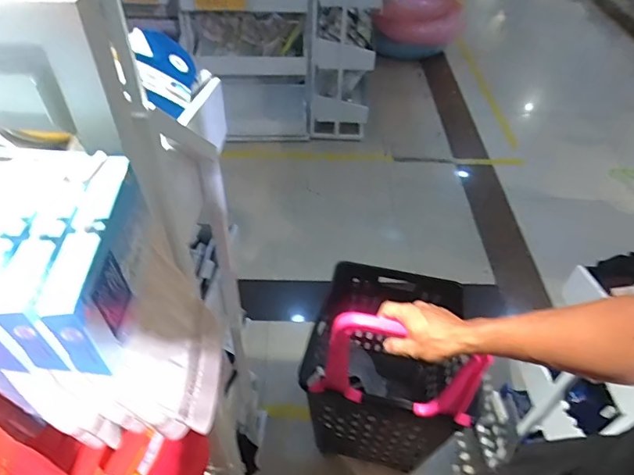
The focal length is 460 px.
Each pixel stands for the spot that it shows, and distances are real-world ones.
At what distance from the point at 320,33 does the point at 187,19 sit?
72.1 centimetres

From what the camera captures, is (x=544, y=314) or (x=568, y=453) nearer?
(x=568, y=453)

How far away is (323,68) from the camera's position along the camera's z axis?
269.0 cm

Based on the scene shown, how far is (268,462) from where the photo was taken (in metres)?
1.487

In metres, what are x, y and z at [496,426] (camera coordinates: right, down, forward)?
(0.595, 0.631, 1.517)

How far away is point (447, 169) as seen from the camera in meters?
2.726

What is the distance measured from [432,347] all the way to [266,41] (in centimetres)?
244.7

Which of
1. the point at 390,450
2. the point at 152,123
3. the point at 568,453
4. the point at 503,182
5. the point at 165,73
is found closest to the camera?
the point at 152,123

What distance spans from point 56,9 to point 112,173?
0.321ft

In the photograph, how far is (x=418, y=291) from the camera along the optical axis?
4.695 feet

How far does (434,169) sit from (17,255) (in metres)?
2.638

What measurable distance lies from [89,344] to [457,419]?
86.5 centimetres

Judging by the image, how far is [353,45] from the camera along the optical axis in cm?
262.2

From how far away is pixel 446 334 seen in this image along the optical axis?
0.590m

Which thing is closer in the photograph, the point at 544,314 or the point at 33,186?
the point at 33,186

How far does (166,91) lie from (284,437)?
131.5cm

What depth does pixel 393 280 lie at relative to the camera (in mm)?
1366

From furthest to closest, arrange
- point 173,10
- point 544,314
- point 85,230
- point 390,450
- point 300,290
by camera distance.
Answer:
point 173,10
point 300,290
point 390,450
point 544,314
point 85,230

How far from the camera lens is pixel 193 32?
8.163 feet

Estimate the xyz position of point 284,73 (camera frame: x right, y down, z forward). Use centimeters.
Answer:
(-18.8, -96.0, 267.2)

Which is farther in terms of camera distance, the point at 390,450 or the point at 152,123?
the point at 390,450

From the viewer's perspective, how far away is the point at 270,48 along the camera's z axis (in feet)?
8.771

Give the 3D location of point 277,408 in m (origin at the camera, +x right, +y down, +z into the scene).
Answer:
(-0.138, 0.606, 1.611)
